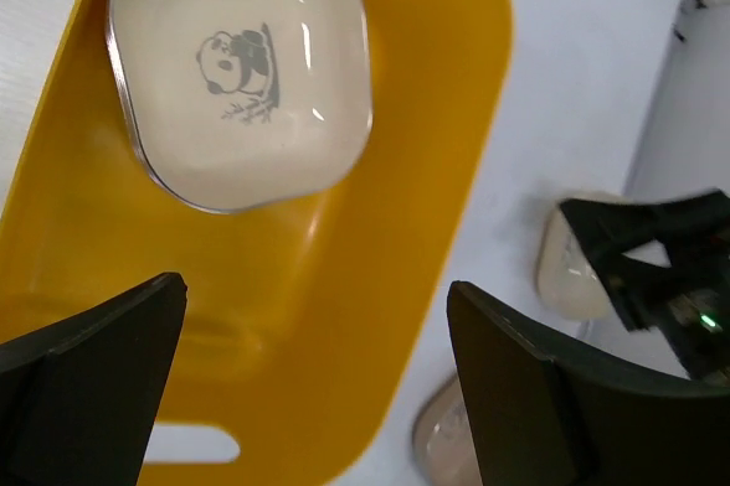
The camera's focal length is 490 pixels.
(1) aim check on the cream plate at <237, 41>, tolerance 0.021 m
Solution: no
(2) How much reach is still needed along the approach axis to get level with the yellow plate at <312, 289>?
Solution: About 114 mm, forward only.
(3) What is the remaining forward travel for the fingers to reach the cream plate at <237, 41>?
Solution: 171 mm ahead.
